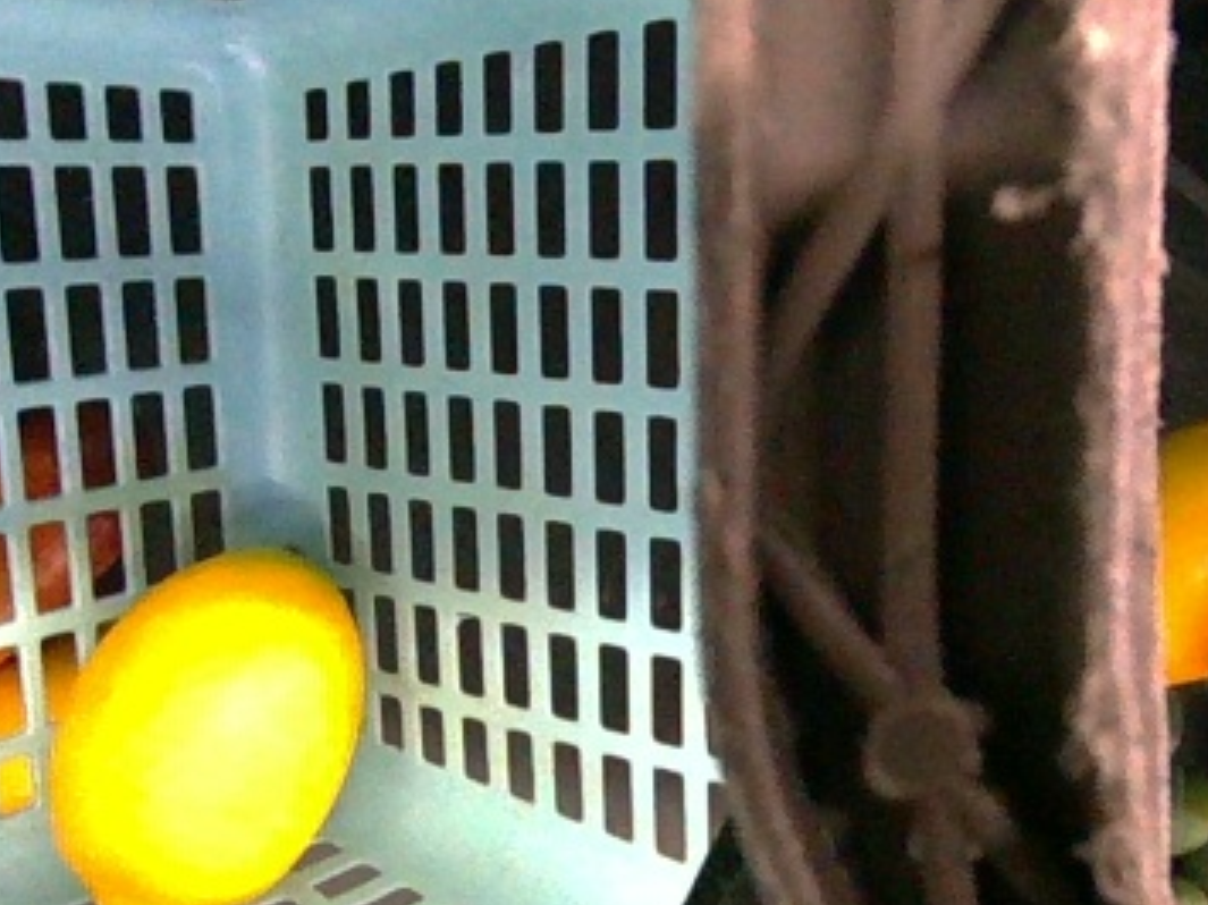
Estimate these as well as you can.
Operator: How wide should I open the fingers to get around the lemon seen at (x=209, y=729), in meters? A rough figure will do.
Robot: Measured across, the lemon seen at (x=209, y=729) comes to 0.08 m.
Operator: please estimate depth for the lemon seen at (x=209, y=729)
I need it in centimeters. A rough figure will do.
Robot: The camera sees the lemon seen at (x=209, y=729) at a depth of 29 cm.
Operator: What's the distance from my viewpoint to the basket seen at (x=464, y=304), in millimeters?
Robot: The distance between the lens and the basket seen at (x=464, y=304) is 301 mm.
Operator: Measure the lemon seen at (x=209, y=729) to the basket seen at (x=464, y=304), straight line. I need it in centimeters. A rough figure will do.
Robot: Between the lemon seen at (x=209, y=729) and the basket seen at (x=464, y=304), the distance is 11 cm.
